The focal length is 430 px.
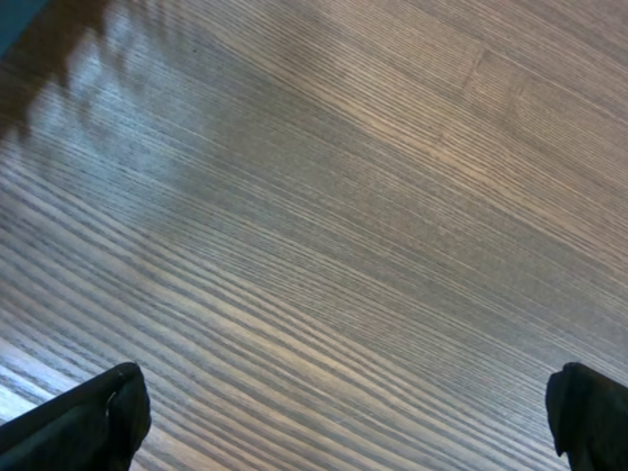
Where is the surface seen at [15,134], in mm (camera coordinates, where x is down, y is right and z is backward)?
(-57, -168, -255)

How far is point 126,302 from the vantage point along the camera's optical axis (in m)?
0.245

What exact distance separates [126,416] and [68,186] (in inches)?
7.88

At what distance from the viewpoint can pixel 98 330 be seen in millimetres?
242

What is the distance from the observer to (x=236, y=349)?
246 mm

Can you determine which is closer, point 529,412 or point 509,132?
point 529,412

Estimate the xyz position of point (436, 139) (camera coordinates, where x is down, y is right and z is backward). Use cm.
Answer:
(-6.4, 8.2, -27.8)

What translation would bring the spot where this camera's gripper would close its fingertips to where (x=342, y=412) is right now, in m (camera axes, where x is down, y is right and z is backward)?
(0.069, 0.009, -0.151)

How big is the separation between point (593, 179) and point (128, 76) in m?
0.316

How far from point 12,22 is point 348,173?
20.6 centimetres

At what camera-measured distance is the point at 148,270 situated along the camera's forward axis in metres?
0.249

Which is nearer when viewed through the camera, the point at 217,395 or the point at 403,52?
the point at 217,395

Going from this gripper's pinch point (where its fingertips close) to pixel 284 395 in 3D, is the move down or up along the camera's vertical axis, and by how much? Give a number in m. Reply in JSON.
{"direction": "down", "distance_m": 0.058}

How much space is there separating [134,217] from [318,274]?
111 mm

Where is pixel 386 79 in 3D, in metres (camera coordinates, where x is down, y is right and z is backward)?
(-0.105, 0.049, -0.282)

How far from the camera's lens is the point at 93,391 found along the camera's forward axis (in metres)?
0.082

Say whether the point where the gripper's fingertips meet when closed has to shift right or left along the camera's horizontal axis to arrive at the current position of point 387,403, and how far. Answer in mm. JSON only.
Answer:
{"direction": "right", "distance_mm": 36}

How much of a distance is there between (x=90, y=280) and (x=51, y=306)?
0.92 inches

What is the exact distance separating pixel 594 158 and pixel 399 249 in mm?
164

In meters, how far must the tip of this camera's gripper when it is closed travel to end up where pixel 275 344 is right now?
0.159

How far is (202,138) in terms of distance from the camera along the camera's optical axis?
0.867 ft

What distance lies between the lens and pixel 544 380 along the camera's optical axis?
259 millimetres

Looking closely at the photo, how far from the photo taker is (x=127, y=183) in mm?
256

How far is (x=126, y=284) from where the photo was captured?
0.810 feet

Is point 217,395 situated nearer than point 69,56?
Yes
